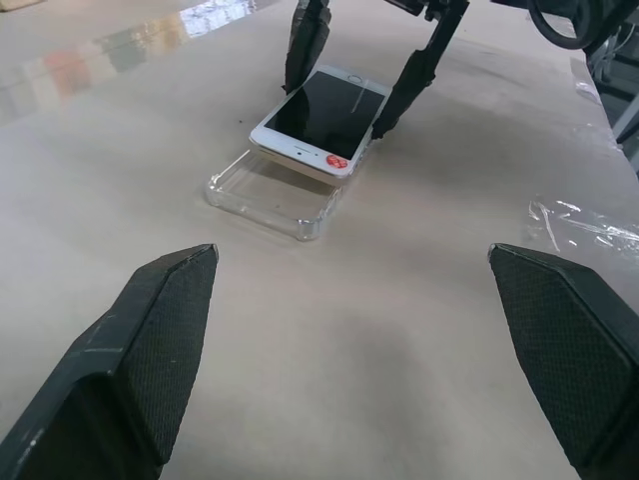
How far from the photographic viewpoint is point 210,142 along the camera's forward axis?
0.21m

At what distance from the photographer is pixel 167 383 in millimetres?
69

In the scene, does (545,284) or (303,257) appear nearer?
(545,284)

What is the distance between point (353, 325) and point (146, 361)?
3.40 inches

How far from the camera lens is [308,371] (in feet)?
0.41

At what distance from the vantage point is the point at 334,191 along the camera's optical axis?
0.19 metres

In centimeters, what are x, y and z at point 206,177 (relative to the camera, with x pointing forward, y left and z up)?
(19.1, 5.5, 3.1)

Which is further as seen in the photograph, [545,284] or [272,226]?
[272,226]

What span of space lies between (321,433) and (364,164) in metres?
0.15

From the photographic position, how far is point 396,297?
0.15 metres

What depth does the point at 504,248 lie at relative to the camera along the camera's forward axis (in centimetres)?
9.6

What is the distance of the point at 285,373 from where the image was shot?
0.12m

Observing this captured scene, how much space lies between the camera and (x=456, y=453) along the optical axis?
11.3 cm

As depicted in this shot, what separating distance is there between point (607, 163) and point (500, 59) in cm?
18.0

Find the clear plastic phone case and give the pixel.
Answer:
[270,195]

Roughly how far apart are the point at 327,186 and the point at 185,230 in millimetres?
73

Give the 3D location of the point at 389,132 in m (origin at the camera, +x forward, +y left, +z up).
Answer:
(0.250, -0.045, 0.069)

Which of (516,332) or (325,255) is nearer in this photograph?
(516,332)
